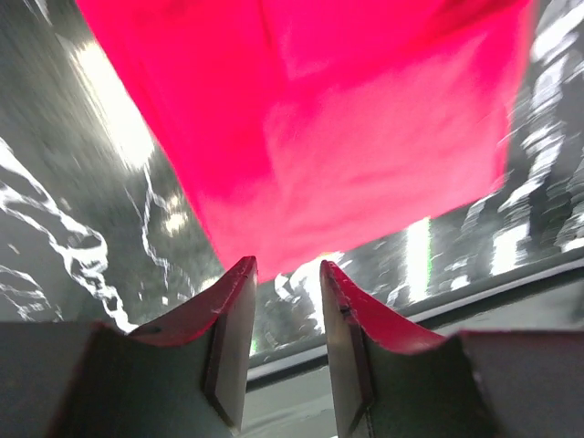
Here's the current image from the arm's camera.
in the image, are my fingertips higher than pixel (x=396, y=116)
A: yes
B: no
B

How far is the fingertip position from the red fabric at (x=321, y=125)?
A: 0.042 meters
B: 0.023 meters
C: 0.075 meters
C

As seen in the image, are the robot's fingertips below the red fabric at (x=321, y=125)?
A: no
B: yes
B

